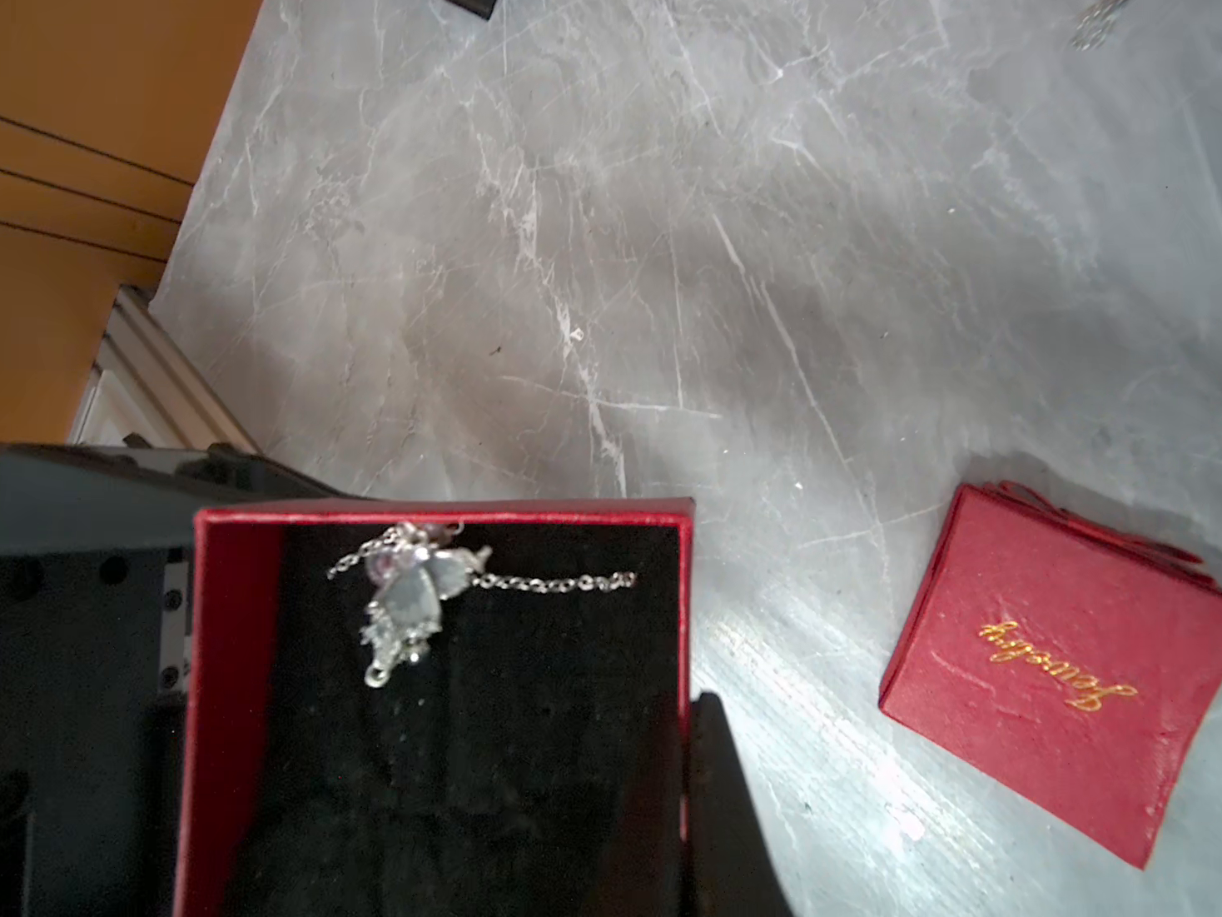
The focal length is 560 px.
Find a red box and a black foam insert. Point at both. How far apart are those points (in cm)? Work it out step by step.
Red box: pixel (1072, 634), depth ≈ 18.8 cm
Black foam insert: pixel (439, 789), depth ≈ 9.8 cm
Gap in the image plane ≈ 17.3 cm
Depth gap = 18.8 - 9.8 = 9.0 cm
Total distance = √(gap in the image plane² + depth gap²) = √(17.3² + 9.0²) = 19.5 cm
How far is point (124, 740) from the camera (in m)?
0.138
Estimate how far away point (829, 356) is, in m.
0.243
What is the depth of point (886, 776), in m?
0.225
